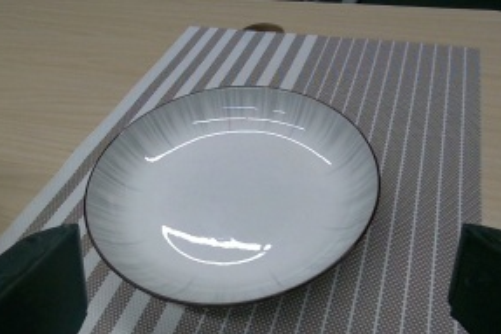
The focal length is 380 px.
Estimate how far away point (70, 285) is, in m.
0.077
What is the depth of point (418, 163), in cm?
26.9
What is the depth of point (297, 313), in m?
0.208
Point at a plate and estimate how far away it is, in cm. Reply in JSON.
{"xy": [233, 191], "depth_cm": 27.0}
